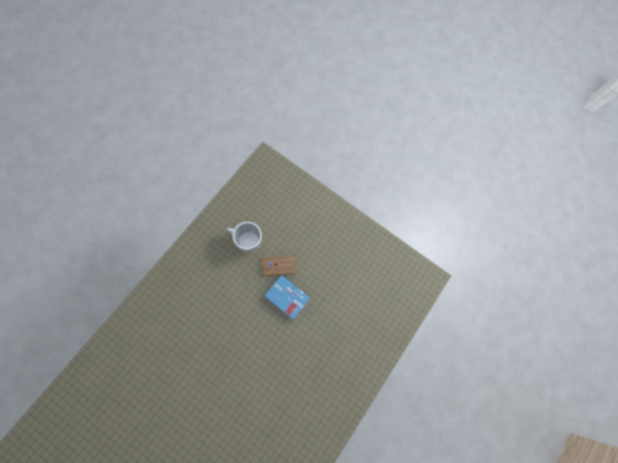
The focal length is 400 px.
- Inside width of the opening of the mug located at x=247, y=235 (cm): 6.9
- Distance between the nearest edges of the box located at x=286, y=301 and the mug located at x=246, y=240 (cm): 9.9
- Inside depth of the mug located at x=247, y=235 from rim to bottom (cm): 6.7
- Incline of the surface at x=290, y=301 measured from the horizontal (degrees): 0
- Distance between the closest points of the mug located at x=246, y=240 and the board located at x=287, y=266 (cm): 2.8
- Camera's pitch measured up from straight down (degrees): 16
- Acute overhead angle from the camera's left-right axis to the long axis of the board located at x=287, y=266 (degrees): 5
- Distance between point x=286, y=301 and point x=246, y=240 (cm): 20.6
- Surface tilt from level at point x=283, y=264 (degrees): 2
